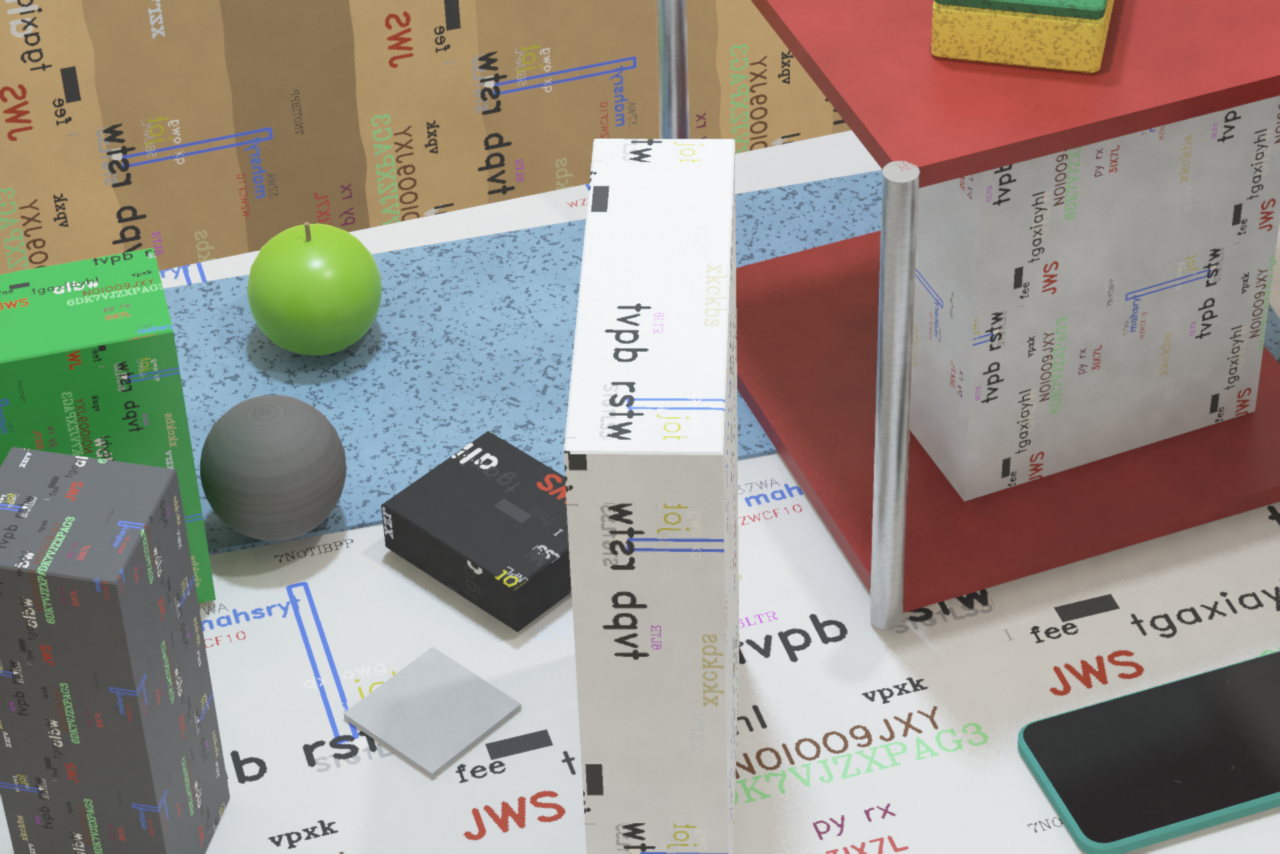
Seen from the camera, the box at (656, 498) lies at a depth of 4 feet.
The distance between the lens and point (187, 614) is 4 feet.
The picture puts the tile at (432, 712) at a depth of 4 feet.
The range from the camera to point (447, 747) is 4 feet.
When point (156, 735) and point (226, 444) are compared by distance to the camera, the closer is point (156, 735).
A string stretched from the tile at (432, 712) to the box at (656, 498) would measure 1 foot.
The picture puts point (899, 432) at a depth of 4 feet.
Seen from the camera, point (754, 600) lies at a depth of 5 feet.
